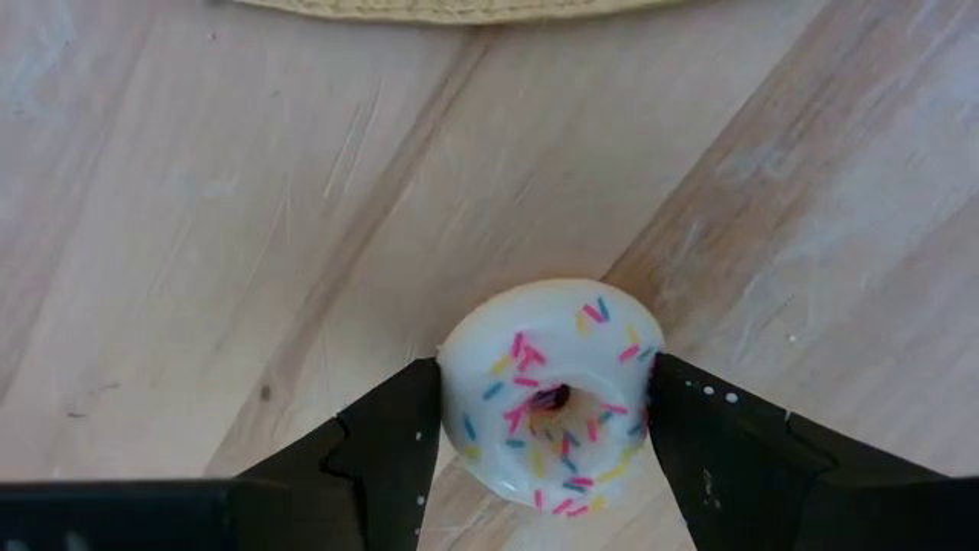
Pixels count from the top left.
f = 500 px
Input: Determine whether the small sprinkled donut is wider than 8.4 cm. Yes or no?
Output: No
